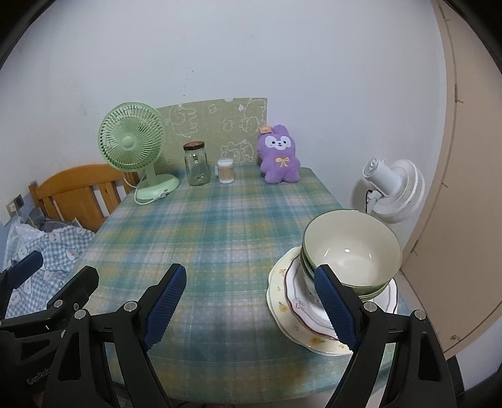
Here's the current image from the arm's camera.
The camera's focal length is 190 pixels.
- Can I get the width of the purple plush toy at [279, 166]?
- The purple plush toy at [279, 166] has a width of 118 millimeters.
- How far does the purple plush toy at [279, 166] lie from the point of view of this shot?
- The purple plush toy at [279, 166] has a depth from the camera of 600 millimeters.
